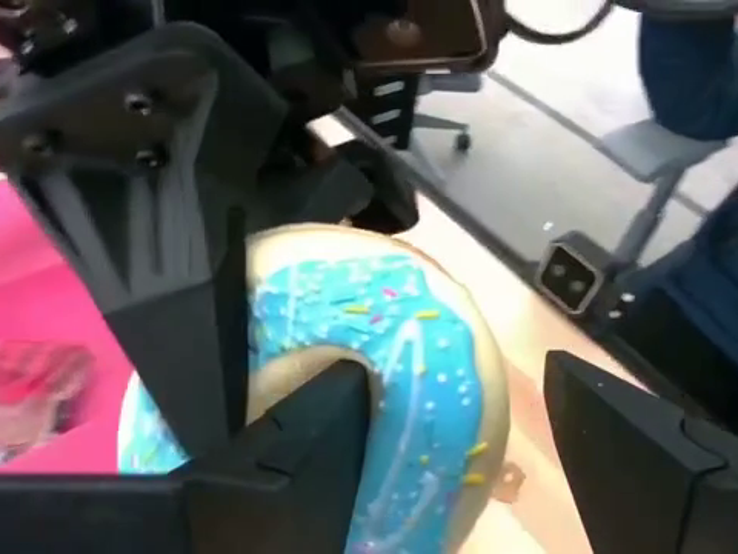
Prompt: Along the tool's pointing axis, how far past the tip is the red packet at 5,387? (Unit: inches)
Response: about 4.9 inches

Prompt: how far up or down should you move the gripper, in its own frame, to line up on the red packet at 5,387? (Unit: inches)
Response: down: 3.3 inches

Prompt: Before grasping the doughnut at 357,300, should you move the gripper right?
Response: no

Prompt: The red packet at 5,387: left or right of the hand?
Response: left

